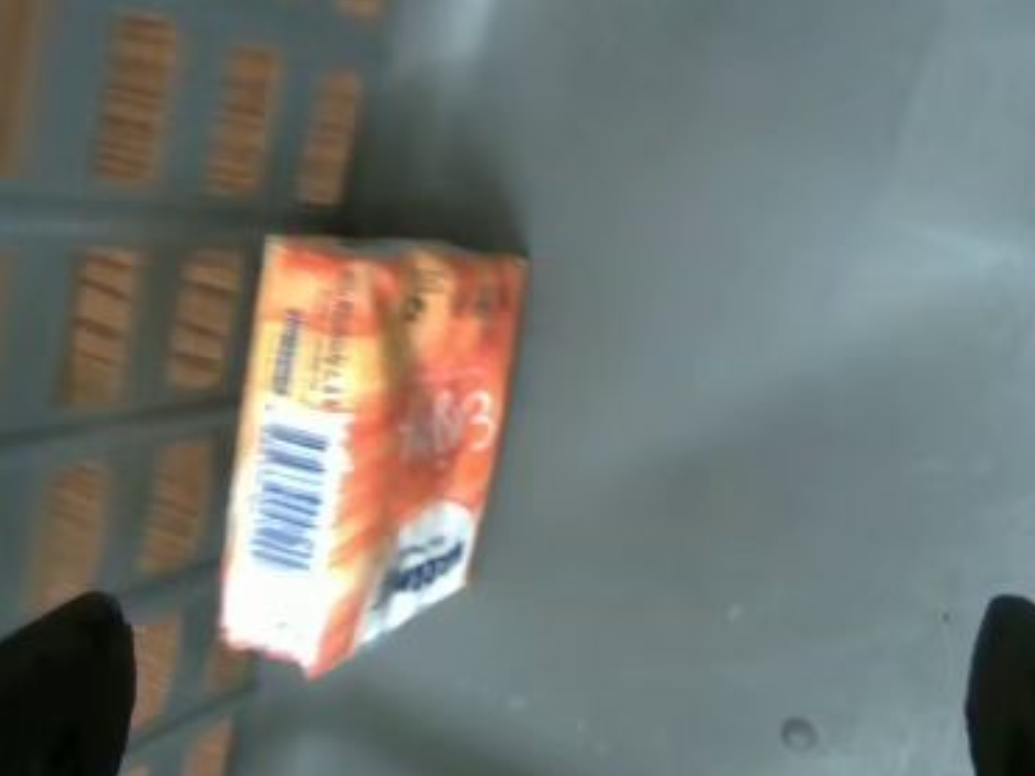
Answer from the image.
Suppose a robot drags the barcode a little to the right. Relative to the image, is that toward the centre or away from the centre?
Toward the centre
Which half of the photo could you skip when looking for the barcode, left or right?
Right
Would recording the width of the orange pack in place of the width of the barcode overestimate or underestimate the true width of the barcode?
Overestimate
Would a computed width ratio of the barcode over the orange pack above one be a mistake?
Yes
